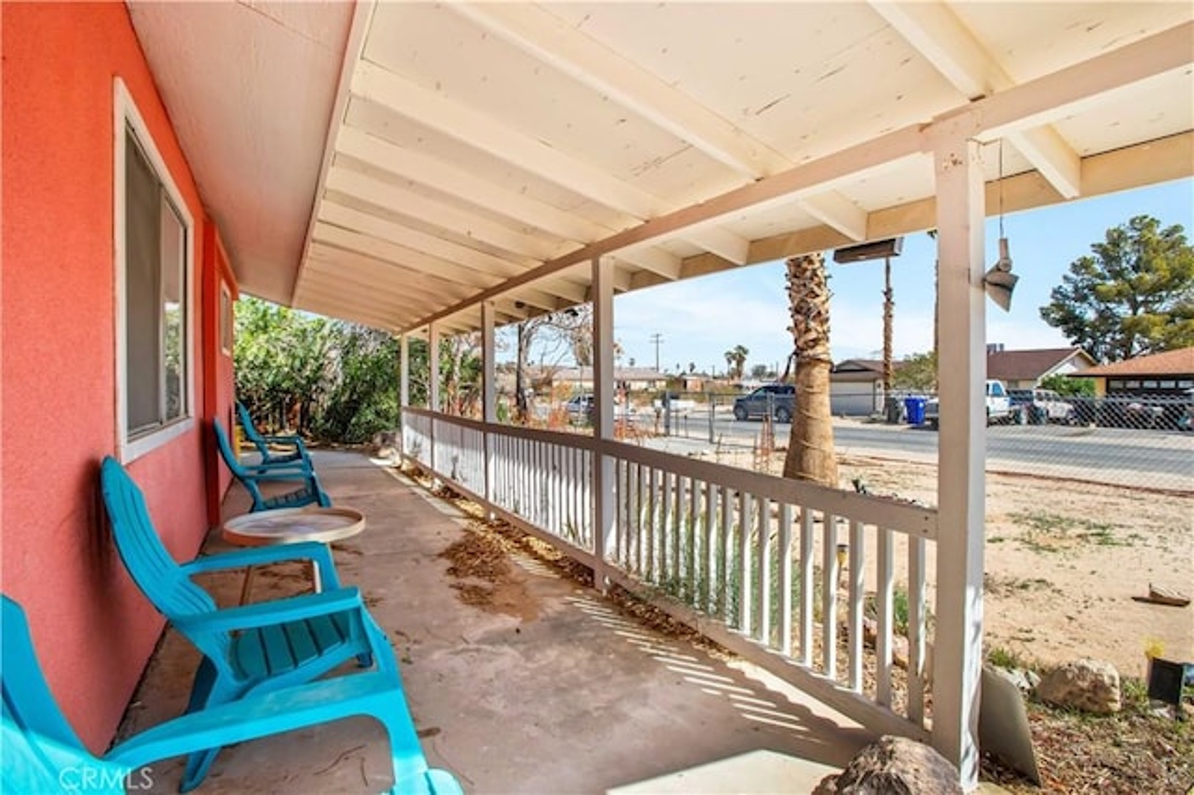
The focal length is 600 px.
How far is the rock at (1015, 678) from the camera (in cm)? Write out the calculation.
Edges: (985, 665), (1034, 691)
Actual span ≈ 27.9 cm
Span in pixels = √((1034 - 985)² + (691 - 665)²) = 55 px
Distance = focal length · actual span / span in pixels = 600 · 27.9 / 55 = 304.4 cm
